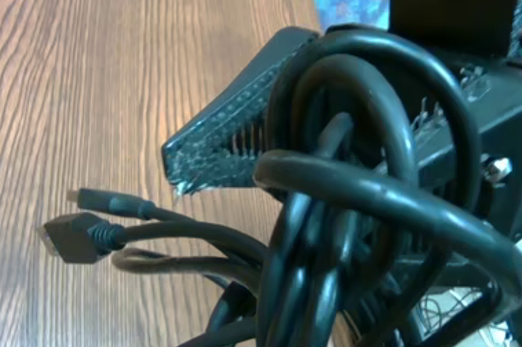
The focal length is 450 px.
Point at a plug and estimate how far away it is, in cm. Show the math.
Pixel: (79, 236)
Opposite edges: (80, 214), (80, 263)
Span in pixels = 263 − 214 = 49 px
Physical span ≈ 1.5 cm
Distance from the camera = focal length × physical span / span in pixels = 450 × 1.5 / 49 = 13.8 cm
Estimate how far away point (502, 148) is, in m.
0.12
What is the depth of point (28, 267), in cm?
38.7
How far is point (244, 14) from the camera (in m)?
0.65
